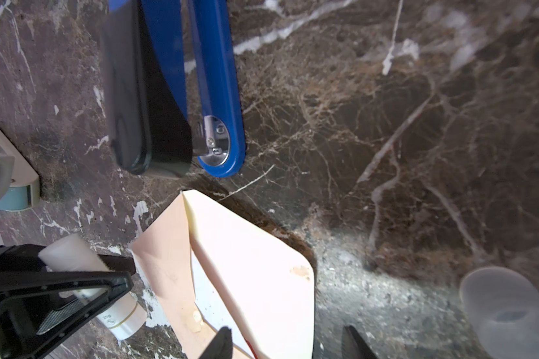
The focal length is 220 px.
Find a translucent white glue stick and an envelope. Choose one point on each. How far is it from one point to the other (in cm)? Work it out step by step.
Translucent white glue stick: at (67, 256), depth ≈ 15.7 cm
Envelope: at (258, 273), depth ≈ 15.2 cm
Offset across the image ≈ 13.8 cm
Depth offset = 15.7 − 15.2 = 0.5 cm
Distance = √(offset across the image² + depth offset²) = √(13.8² + 0.5²) = 13.8 cm
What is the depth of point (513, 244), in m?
0.089
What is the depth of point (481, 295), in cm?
9.4
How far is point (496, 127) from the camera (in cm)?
8.4
